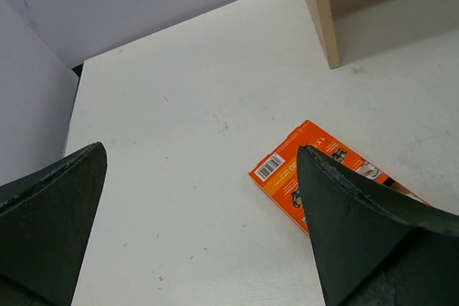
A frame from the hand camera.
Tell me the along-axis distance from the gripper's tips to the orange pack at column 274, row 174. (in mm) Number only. 121
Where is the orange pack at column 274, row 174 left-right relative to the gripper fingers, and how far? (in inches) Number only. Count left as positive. -2.8
